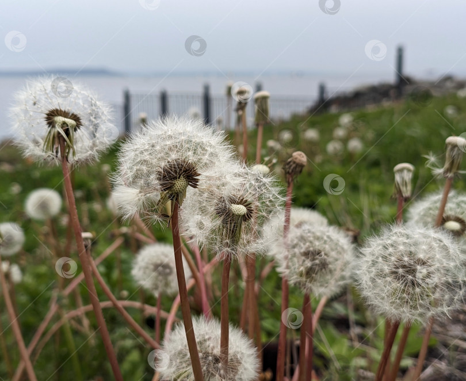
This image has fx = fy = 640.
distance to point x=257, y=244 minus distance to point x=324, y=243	-2.4 in
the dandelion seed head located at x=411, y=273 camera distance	10.4 in
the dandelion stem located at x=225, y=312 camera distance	9.7 in
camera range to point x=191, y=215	9.6 in
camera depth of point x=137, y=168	9.5 in
